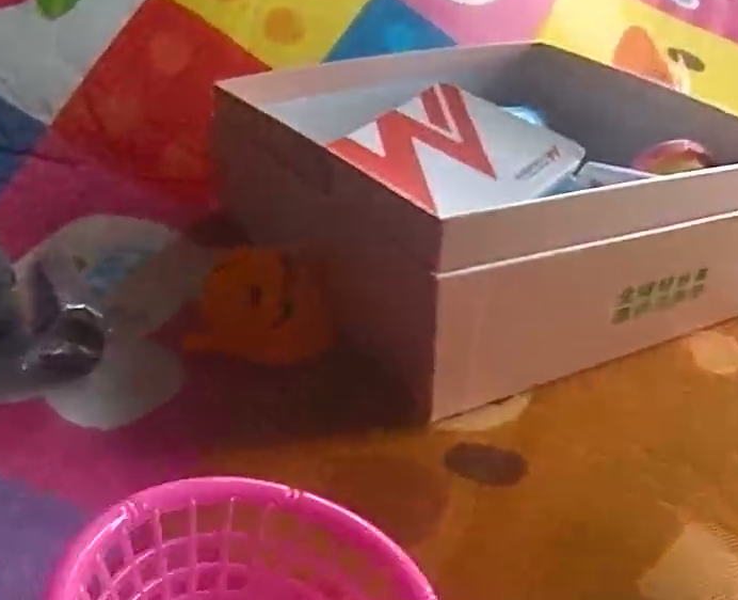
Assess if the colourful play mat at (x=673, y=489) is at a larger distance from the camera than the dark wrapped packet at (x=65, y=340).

no

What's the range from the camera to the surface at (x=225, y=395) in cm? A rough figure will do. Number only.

26

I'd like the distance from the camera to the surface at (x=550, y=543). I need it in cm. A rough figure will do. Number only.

20

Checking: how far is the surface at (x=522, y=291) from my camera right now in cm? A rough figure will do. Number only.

24

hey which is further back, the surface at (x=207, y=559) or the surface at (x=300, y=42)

surface at (x=300, y=42)

